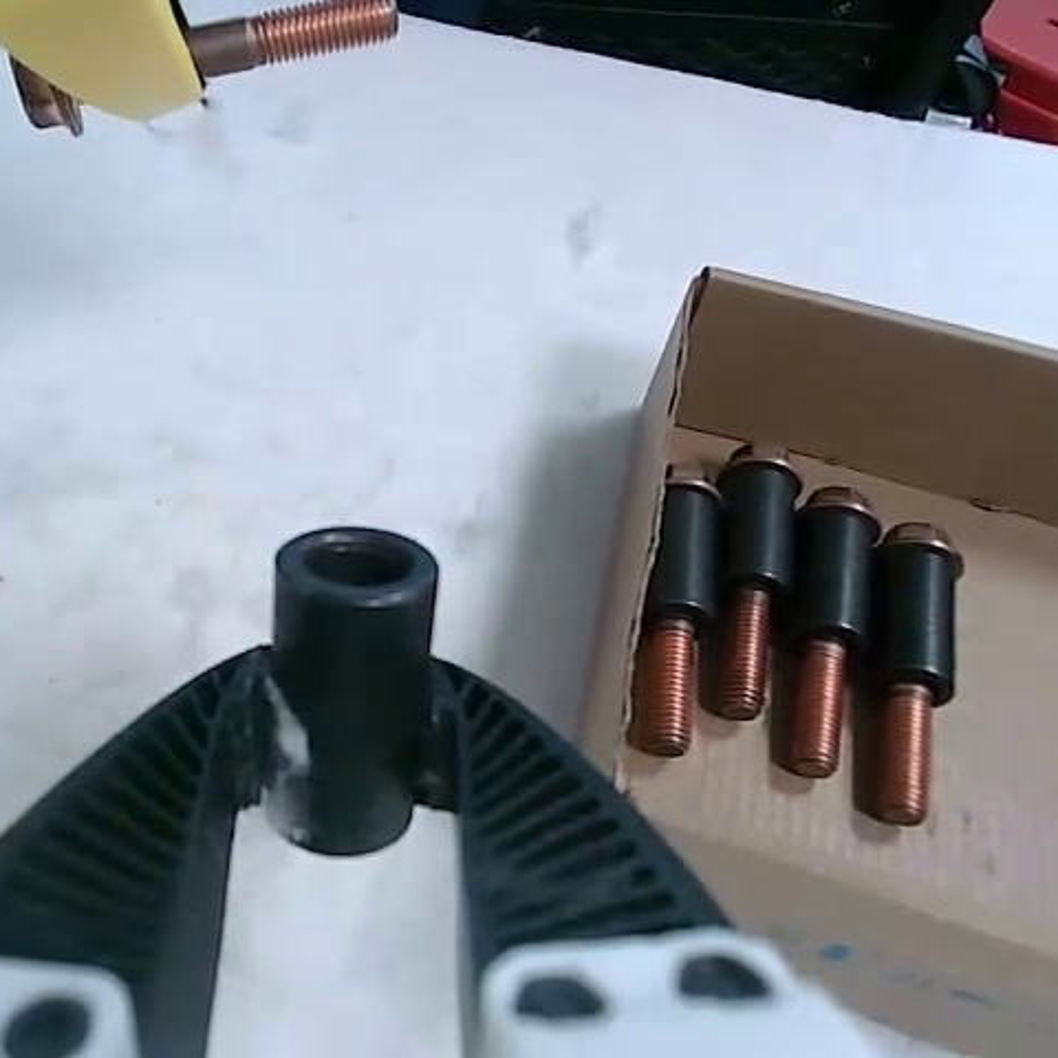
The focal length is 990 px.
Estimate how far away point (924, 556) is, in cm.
23.2
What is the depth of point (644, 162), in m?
0.36
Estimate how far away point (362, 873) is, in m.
0.20
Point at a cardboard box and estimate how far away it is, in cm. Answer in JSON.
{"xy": [935, 926], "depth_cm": 15.7}
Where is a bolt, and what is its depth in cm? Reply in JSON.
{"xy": [838, 527], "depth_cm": 23.7}
